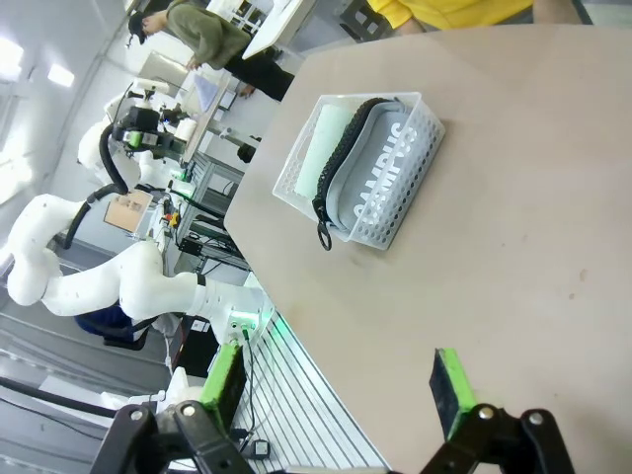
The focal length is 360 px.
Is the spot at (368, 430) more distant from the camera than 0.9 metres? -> no
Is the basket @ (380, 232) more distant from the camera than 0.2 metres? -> yes
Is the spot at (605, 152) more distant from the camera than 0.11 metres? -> yes
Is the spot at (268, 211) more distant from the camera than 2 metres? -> no
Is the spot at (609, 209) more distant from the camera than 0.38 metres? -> no
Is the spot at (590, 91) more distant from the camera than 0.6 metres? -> no
